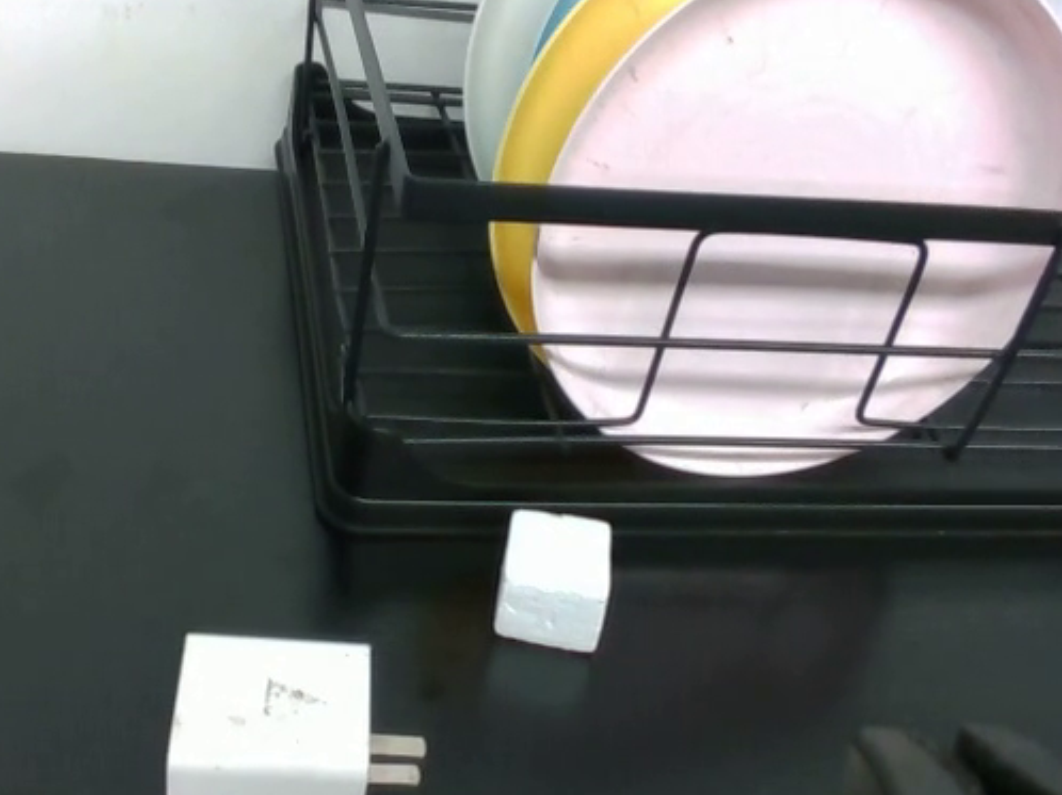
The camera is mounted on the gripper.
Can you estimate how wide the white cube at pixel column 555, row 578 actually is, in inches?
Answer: 1.3
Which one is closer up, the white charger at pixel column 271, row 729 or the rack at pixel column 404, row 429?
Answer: white charger
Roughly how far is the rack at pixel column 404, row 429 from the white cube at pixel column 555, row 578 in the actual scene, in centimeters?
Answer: 10.2
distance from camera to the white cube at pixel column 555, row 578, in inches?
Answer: 16.3
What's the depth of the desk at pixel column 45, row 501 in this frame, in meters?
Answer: 0.448
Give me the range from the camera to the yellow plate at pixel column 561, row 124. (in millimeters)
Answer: 436
